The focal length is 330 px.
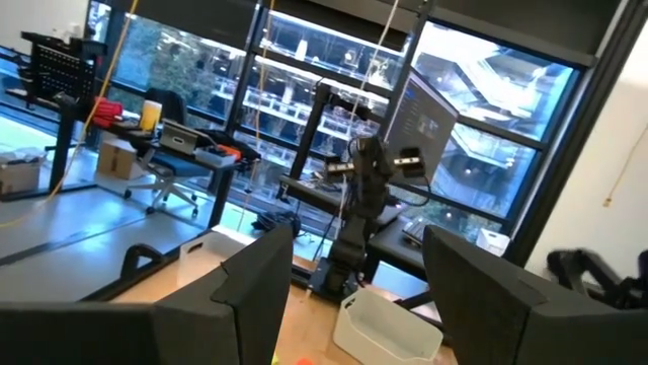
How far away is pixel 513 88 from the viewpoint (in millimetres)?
3274

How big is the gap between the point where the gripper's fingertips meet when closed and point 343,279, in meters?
0.739

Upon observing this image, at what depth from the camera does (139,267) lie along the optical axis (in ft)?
2.289

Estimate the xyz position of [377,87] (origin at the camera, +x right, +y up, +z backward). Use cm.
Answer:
(52.4, 102.4, -342.7)

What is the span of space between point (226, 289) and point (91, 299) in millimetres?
625

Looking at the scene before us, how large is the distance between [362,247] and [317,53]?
10.098 feet

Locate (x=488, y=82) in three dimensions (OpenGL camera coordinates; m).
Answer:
(1.640, 1.044, -3.302)

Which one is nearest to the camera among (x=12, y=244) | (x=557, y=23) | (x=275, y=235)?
(x=275, y=235)

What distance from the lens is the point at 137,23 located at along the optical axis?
362.7 cm

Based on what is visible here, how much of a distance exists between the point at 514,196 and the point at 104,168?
4318 millimetres

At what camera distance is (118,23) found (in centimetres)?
350.3

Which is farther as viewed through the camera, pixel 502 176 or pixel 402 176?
pixel 502 176

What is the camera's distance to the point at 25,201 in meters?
2.451

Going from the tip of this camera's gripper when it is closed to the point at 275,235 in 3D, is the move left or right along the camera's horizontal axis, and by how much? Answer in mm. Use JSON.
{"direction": "left", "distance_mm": 25}

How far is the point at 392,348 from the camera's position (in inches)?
27.46

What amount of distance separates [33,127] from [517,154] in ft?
16.776

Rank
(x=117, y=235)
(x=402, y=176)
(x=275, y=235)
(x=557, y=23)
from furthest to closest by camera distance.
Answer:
(x=557, y=23) → (x=117, y=235) → (x=402, y=176) → (x=275, y=235)

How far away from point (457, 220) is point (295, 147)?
6.348 ft

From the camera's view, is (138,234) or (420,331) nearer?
(420,331)

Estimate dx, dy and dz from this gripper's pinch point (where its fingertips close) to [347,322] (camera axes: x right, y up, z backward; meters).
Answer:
(0.031, -0.254, -0.539)

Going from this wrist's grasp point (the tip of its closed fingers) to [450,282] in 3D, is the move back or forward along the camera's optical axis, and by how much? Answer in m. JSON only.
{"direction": "back", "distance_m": 0.024}

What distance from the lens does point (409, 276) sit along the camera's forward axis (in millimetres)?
1190

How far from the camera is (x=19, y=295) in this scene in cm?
162.1

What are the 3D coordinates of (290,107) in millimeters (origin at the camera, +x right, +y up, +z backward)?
(-405, 847, -3583)

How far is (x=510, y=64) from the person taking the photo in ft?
10.636

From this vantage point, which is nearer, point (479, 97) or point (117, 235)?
point (117, 235)

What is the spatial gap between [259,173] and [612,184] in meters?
3.193
